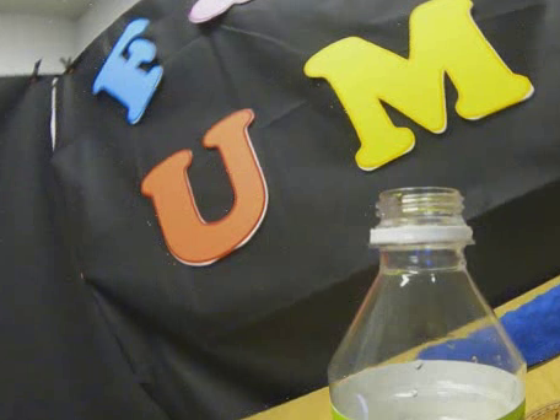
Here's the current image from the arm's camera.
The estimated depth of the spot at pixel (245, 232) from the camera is 72 centimeters.
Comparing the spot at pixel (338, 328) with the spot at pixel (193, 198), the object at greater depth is the spot at pixel (193, 198).
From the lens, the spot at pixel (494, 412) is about 7 centimeters away.
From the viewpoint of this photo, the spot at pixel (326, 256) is 64 centimeters away.
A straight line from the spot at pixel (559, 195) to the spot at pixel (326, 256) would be 40 centimeters long.
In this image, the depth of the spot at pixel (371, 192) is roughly 62 centimeters.
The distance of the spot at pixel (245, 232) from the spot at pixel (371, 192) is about 25 centimeters.
